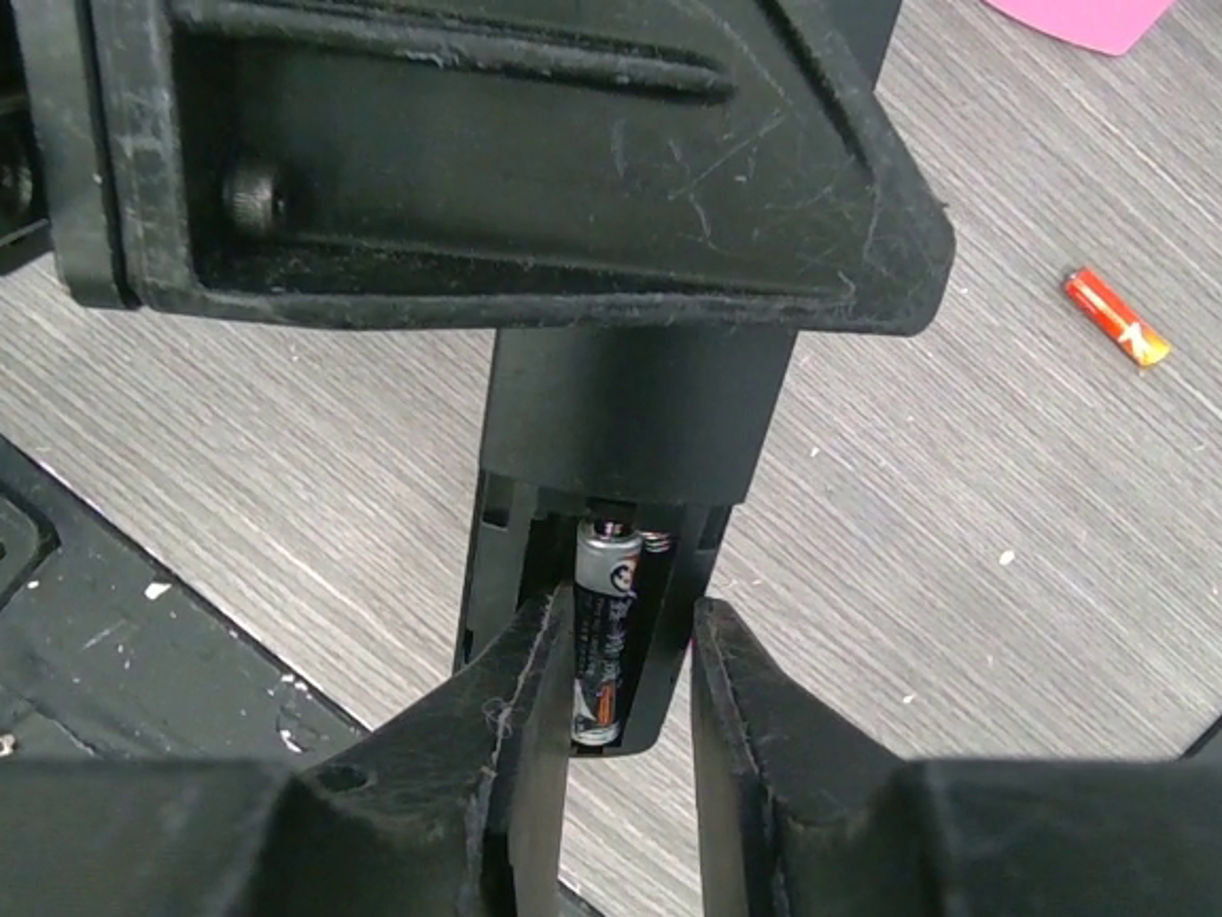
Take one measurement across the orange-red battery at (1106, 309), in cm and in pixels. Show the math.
Real size: about 4.3 cm
Endpoints: (1071, 273), (1156, 359)
Size in the image = sqrt((1156 - 1071)^2 + (359 - 273)^2) = 121 px
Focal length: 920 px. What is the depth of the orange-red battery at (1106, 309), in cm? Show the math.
Depth = focal length * real size / size in the image = 920 * 4.3 / 121 = 32.7 cm
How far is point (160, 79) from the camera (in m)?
0.068
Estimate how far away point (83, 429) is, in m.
0.300
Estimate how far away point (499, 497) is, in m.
0.127
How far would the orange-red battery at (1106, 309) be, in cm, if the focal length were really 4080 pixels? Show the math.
Depth = focal length * real size / size in the image = 4080 * 4.3 / 121 = 145.0 cm
